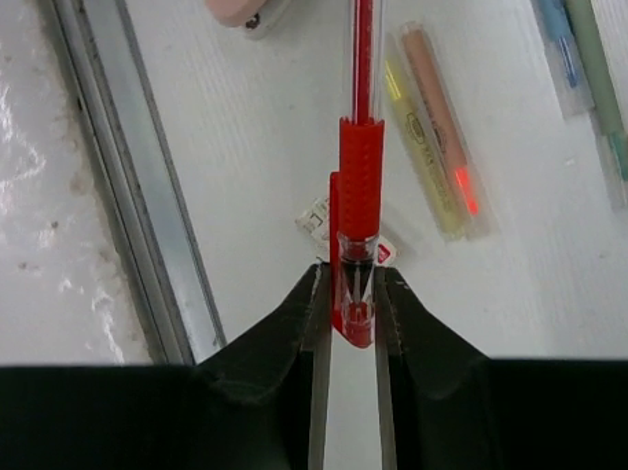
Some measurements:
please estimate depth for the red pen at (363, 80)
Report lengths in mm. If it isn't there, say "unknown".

114 millimeters

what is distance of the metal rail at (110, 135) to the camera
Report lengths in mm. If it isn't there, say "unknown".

334 millimeters

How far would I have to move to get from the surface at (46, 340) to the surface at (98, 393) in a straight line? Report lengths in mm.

369 millimeters

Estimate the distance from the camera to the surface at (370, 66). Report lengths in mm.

112 millimeters

